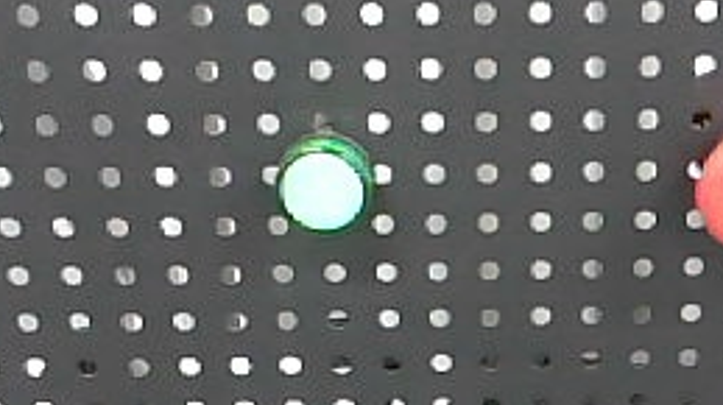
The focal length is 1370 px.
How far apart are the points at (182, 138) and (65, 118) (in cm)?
3.4
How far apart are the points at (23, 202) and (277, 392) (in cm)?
9.5
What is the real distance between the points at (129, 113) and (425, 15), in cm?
9.0
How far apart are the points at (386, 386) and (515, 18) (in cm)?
12.4
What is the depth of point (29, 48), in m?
0.39
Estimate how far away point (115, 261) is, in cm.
41.5
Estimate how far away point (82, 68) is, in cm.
39.1
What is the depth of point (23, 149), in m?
0.40
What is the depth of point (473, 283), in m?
0.43
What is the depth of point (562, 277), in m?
0.42
